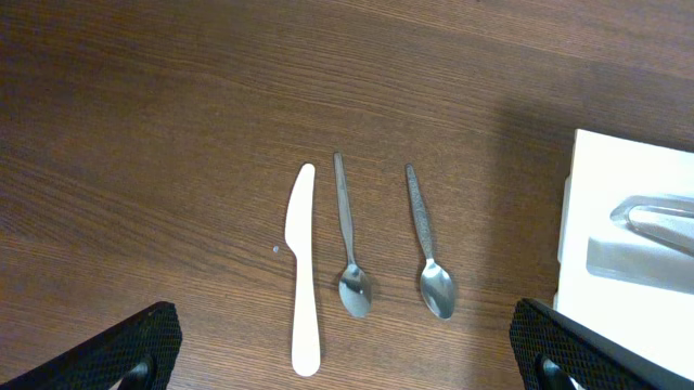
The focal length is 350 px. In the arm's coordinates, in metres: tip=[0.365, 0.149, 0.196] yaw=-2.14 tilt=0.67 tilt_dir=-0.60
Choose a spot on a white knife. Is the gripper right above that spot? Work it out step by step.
White knife: at (299, 210)
Spot straight below the gripper: (341, 287)
Offset right in the image ≈ -0.037 m
Offset up in the image ≈ 0.064 m
Image right, in the arm's axes = (cos(yaw), sin(yaw)) = (cos(-2.14), sin(-2.14)) = (-0.539, -0.842)
Image up, in the arm's axes = (-sin(yaw), cos(yaw)) = (0.842, -0.539)
Move = offset right × image right + offset up × image up = -0.037 × (-0.539, -0.842) + 0.064 × (0.842, -0.539) = (0.074, -0.003) m
Goal = tip + move = (0.365, 0.149) + (0.074, -0.003) = (0.439, 0.146) m
Distance to move = √(0.074² + (-0.003)²) = 0.074 m
Lined up (within 0.02 m)? 0.074 ≥ 0.02, so no
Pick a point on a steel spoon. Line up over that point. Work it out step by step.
Steel spoon: at (437, 286)
Spot straight below the gripper: (341, 287)
Offset right in the image ≈ 0.081 m
Offset up in the image ≈ 0.001 m
Image right, in the arm's axes = (cos(yaw), sin(yaw)) = (cos(-2.14), sin(-2.14)) = (-0.539, -0.842)
Image up, in the arm's axes = (-sin(yaw), cos(yaw)) = (0.842, -0.539)
Move = offset right × image right + offset up × image up = 0.081 × (-0.539, -0.842) + 0.001 × (0.842, -0.539) = (-0.043, -0.069) m
Goal = tip + move = (0.365, 0.149) + (-0.043, -0.069) = (0.322, 0.080) m
Distance to move = √((-0.043)² + (-0.069)²) = 0.081 m
Already lined up (within 0.02 m)? 0.081 ≥ 0.02, so no
